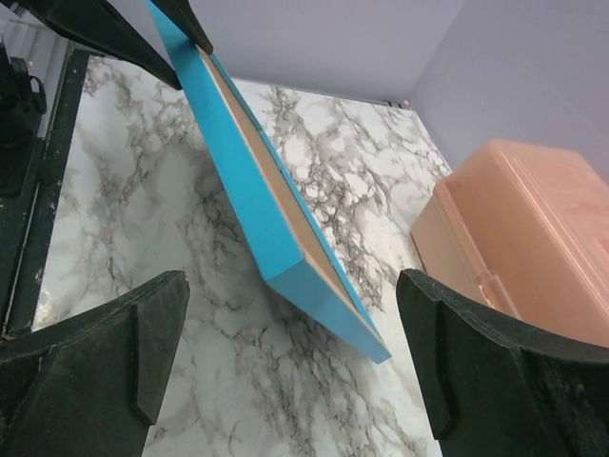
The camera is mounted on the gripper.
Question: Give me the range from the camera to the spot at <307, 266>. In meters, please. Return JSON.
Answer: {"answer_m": 0.166}

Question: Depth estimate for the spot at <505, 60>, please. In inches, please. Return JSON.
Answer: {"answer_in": 27.2}

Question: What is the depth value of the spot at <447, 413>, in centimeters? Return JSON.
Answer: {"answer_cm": 10.0}

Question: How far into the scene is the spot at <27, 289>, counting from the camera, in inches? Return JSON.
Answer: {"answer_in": 15.7}

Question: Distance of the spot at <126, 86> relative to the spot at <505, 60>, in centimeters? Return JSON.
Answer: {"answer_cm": 68.8}

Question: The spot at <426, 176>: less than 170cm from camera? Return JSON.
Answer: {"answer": true}

